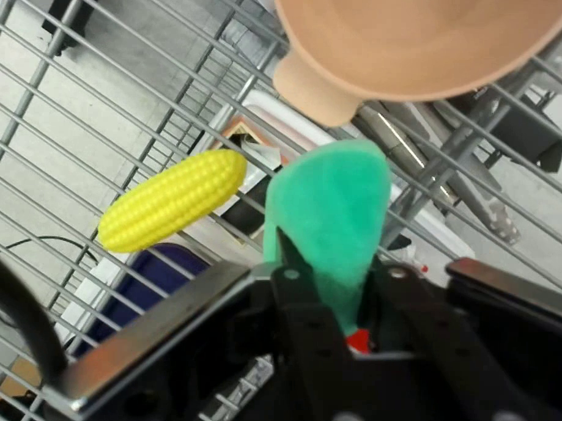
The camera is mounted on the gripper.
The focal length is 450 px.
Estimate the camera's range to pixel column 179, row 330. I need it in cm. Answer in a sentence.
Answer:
The camera is separated from pixel column 179, row 330 by 10.1 cm.
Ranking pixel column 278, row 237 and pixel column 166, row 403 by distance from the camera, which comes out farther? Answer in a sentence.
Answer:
Of the two, pixel column 278, row 237 and pixel column 166, row 403, the farther is pixel column 278, row 237.
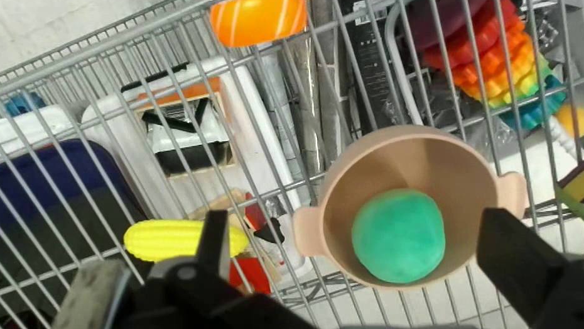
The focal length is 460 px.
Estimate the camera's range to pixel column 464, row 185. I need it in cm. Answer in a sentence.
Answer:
The camera is separated from pixel column 464, row 185 by 32.8 cm.
